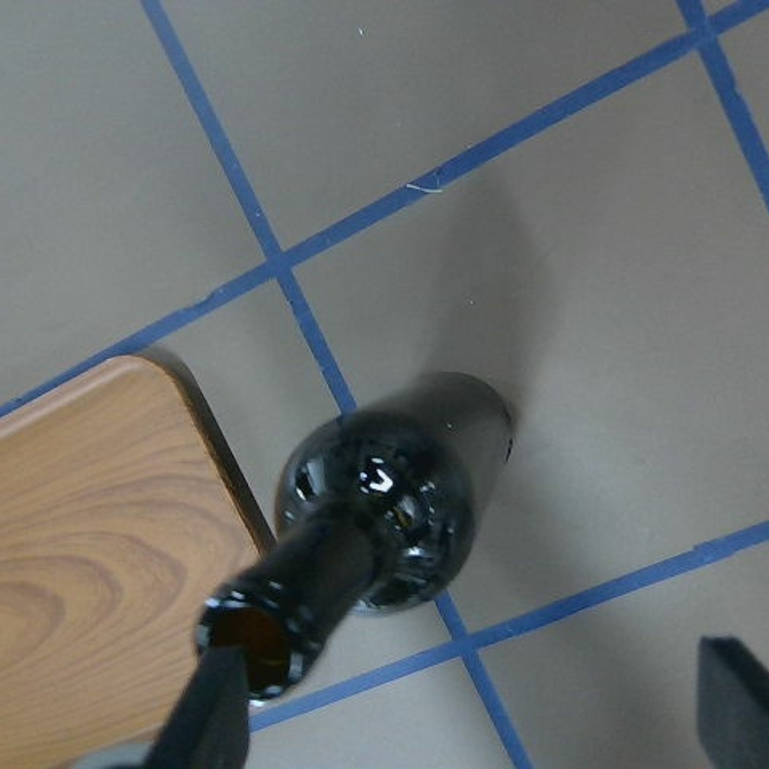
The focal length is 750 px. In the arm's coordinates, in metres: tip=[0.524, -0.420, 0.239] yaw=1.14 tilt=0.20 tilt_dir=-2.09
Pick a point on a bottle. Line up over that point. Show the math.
Bottle: at (393, 497)
Going straight down, the gripper lands at: (527, 446)
Error right in the image: about -0.031 m
Error up in the image: about 0.015 m (measured parallel to the ground, though from here the point appears below the landing spot)
Image right, in the arm's axes = (cos(yaw), sin(yaw)) = (cos(1.14), sin(1.14)) = (0.418, 0.909)
Image up, in the arm's axes = (-sin(yaw), cos(yaw)) = (-0.909, 0.418)
Move = error right * image right + error up * image up = -0.031 * (0.418, 0.909) + 0.015 * (-0.909, 0.418) = (-0.027, -0.022) m
Goal = tip + move = (0.524, -0.420) + (-0.027, -0.022) = (0.497, -0.442) m
Length of the move = sqrt((-0.027)^2 + (-0.022)^2) = 0.035 m
Lined up already (within 0.02 m)? 0.035 >= 0.02, so no
